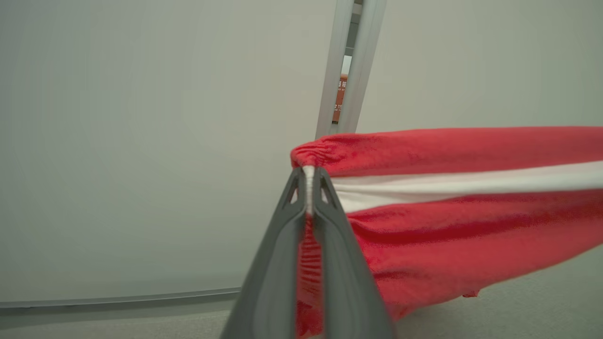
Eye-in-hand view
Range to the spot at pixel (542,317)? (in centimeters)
Approximately 33.9 cm.
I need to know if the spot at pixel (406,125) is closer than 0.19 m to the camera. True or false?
false
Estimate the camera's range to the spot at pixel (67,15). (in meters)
0.310 m from the camera.
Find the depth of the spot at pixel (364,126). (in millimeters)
Its depth is about 463 mm.
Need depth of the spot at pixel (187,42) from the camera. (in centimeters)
35.6 cm.
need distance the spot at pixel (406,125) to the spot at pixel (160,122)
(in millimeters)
That's roughly 471 mm.
